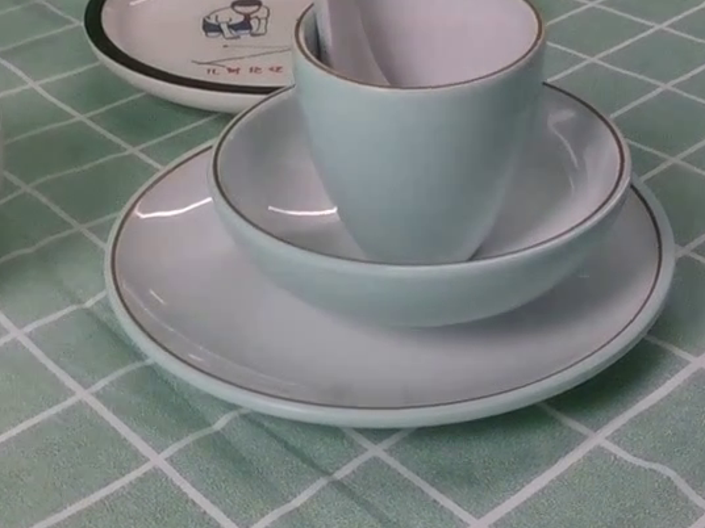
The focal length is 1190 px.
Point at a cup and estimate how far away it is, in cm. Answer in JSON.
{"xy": [418, 139], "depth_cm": 32.7}
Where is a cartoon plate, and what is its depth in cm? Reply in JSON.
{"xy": [191, 15], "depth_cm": 56.2}
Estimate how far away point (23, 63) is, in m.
0.539
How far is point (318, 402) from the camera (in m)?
0.321
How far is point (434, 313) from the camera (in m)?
0.326
